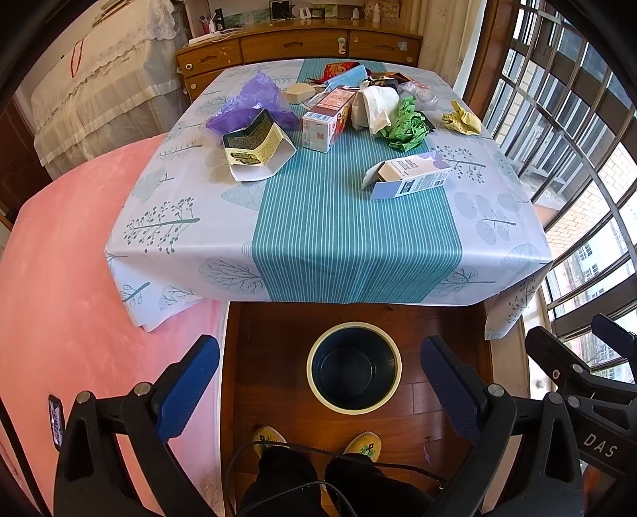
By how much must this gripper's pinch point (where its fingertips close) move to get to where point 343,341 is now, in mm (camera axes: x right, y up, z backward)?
(80, -190, -596)

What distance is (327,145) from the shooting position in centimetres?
29.3

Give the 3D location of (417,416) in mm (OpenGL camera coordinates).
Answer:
(356, -525, -699)

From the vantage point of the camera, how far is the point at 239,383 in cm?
76.4

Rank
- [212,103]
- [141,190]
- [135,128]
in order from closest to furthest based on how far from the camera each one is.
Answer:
[141,190] < [212,103] < [135,128]

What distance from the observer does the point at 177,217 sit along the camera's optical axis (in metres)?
0.267

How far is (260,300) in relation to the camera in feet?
1.168

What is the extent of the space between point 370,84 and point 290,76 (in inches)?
9.01

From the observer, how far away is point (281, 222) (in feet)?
0.845

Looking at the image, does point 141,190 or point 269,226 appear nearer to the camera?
point 269,226

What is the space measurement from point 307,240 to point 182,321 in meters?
0.301

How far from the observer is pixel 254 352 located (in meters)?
0.812

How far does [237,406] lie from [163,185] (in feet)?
2.449

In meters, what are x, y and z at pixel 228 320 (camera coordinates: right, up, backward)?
(-0.232, -0.137, -0.602)

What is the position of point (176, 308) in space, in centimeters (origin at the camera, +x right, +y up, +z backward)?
(-23.8, -6.8, -36.4)

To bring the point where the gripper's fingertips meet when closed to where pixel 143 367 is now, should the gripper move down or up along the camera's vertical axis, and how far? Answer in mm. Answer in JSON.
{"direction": "down", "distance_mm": 141}

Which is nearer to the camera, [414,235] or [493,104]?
[414,235]

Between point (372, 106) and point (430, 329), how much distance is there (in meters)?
0.802

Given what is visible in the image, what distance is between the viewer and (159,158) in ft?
1.083

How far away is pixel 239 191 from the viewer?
0.280 metres

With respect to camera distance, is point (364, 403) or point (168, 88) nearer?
point (364, 403)

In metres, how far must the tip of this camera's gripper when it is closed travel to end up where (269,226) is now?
0.157

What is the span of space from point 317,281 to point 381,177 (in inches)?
5.60

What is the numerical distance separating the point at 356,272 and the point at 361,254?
0.033 meters

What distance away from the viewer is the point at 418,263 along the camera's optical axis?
0.246 metres

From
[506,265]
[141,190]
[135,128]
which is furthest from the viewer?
[135,128]

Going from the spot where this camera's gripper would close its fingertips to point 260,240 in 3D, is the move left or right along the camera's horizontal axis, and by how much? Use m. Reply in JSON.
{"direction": "left", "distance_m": 0.058}
